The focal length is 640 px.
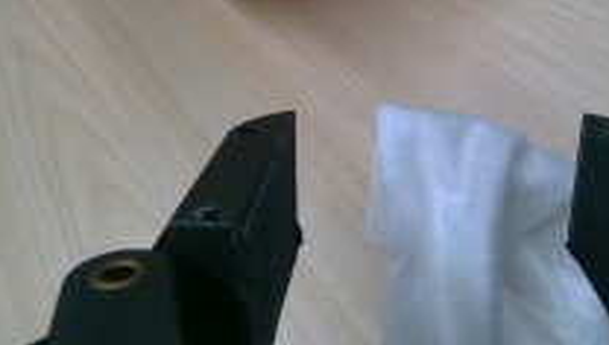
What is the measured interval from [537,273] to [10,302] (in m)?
0.15

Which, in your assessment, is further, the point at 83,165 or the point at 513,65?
the point at 83,165

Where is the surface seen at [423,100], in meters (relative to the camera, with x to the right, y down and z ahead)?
(0.036, -0.021, 0.186)

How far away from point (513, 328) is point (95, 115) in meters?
0.16

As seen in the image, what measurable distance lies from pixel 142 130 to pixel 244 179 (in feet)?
0.46

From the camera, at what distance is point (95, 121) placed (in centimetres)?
22.4

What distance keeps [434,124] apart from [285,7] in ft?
0.33

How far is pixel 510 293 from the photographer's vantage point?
0.459ft

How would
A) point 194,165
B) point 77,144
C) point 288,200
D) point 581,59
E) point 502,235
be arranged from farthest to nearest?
point 77,144 → point 194,165 → point 581,59 → point 502,235 → point 288,200

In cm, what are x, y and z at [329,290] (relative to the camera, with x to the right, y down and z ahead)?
(0.7, 3.0, 16.6)

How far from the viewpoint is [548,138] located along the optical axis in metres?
0.17

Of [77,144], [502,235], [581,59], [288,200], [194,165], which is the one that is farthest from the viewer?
[77,144]

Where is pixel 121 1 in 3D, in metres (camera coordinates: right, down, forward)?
(-0.071, -0.068, 0.255)

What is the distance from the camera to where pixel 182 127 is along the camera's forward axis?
0.689ft

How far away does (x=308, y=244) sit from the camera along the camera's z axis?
175 millimetres

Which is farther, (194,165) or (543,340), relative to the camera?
(194,165)

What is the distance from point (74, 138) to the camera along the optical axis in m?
0.22

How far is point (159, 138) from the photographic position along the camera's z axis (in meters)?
0.21

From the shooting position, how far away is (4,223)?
0.21 metres

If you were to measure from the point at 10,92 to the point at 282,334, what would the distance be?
5.87 inches

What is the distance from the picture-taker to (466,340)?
0.421 feet

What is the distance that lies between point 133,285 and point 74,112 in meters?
0.17

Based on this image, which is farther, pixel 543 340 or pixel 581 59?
pixel 581 59
